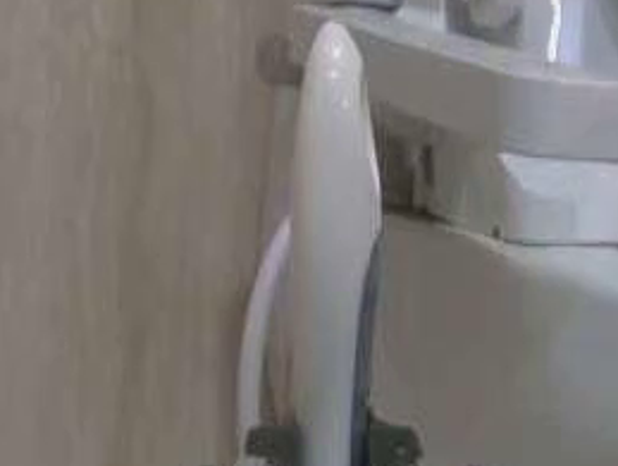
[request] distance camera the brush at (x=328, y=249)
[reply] about 163 mm
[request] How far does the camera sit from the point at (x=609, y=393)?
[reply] about 366 mm
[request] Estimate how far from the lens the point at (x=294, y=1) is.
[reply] about 794 mm
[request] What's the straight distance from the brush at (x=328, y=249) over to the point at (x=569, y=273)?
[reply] about 276 mm
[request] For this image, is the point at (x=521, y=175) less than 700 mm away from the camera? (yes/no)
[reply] yes
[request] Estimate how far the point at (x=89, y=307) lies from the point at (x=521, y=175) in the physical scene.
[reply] about 464 mm
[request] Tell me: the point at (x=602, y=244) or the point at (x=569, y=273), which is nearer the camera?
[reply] the point at (x=569, y=273)
